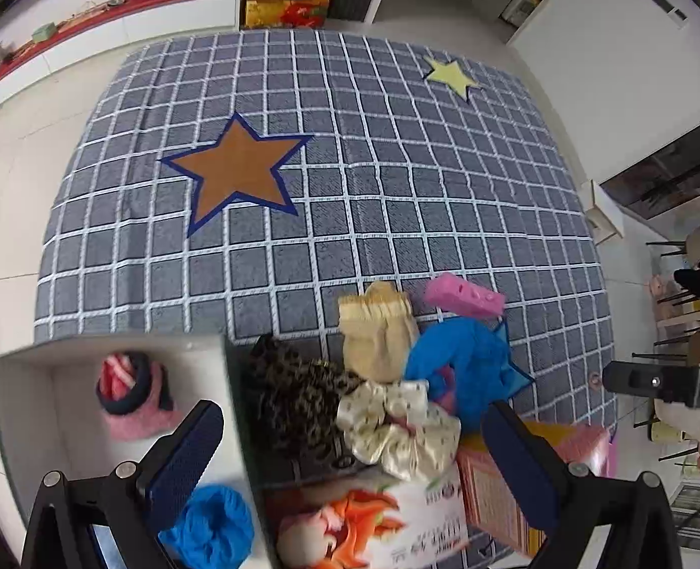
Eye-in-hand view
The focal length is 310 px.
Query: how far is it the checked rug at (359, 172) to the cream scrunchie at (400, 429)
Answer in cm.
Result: 24.7
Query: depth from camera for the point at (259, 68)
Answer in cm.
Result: 32.5
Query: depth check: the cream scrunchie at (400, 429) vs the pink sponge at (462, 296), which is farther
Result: pink sponge
